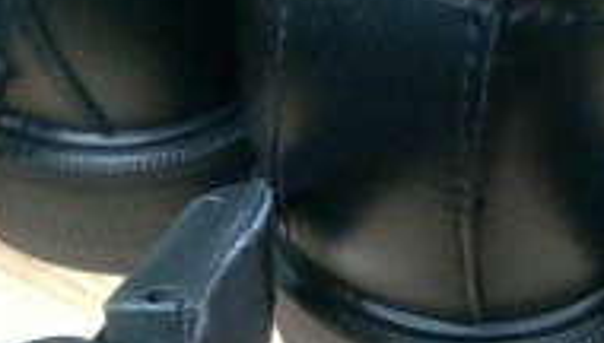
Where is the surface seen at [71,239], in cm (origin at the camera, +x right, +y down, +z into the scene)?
(-4.9, 1.5, 15.6)

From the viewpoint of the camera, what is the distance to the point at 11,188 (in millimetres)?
149

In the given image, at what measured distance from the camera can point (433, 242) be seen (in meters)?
0.084

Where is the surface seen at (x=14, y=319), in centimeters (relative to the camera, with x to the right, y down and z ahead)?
(-6.8, 3.6, 17.5)

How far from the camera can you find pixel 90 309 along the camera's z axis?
173mm

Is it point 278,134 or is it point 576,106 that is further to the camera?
point 278,134

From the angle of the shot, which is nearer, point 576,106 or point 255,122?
point 576,106

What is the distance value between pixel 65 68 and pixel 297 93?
6.6 cm

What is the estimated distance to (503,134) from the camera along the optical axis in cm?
7.1

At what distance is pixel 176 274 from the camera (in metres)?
0.075

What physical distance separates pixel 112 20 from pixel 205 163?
3.3 cm

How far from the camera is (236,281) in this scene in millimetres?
80

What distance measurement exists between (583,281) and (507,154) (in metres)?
0.028

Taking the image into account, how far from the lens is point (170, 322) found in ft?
0.224

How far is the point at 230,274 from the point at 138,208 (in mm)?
76

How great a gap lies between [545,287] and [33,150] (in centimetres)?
10.2

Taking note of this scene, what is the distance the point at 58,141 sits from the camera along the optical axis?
0.144 meters

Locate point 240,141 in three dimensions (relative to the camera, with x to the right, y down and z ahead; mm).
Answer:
(-12, -6, 142)

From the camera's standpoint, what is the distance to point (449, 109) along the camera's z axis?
71 mm

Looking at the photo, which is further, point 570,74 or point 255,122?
point 255,122

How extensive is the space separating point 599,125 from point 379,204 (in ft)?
0.090
